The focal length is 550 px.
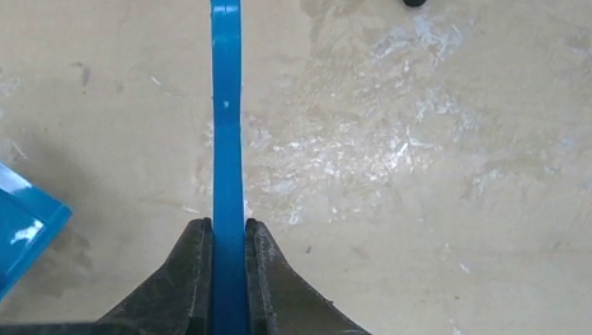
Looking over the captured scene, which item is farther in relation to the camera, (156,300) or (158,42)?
(158,42)

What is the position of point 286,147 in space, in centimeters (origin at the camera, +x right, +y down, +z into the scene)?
(-0.8, -1.4, 40.1)

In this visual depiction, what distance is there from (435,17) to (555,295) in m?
0.213

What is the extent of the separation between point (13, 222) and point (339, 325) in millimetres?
282

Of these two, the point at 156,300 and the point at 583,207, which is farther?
the point at 583,207

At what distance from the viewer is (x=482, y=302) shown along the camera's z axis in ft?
1.305

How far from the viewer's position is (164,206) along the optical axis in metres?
0.392

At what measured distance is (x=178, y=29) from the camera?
1.327 feet

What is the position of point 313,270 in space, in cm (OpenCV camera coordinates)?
(1.1, 7.3, 39.4)

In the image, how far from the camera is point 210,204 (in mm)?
393

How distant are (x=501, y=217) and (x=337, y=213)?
0.375ft

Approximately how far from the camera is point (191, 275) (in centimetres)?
10.1

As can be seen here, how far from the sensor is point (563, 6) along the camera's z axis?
0.420 meters

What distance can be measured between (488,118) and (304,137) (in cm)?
13.2

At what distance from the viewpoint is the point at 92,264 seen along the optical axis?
15.19 inches

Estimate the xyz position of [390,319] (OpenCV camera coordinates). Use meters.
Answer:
(0.065, 0.106, 0.394)

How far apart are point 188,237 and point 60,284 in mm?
305

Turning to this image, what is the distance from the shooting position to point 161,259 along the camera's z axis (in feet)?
1.275

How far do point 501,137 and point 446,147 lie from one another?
0.129 feet

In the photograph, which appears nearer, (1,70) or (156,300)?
(156,300)

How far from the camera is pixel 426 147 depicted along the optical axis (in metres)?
0.406
